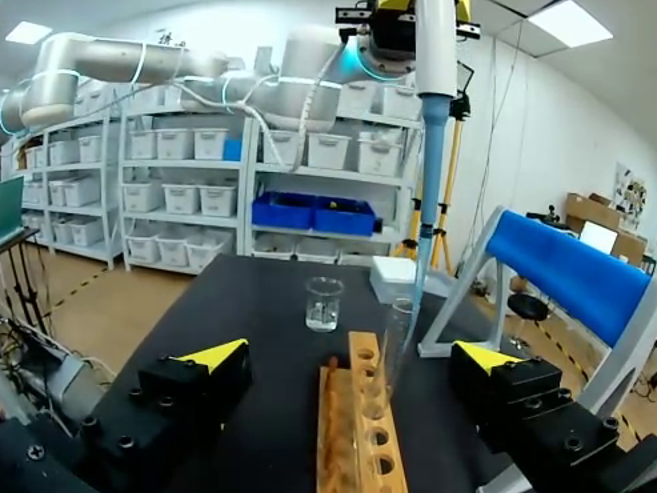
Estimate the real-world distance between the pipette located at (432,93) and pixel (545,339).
About 242.7 centimeters apart.
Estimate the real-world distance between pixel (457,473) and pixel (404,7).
About 46.4 centimeters apart.
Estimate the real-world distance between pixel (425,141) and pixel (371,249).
About 227.8 centimeters apart.
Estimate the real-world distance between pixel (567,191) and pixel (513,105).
About 122.7 centimeters apart.
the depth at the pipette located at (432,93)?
Roughly 13.1 centimeters.
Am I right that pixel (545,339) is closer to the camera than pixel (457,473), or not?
no
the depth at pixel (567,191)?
It's 234.5 centimeters away.
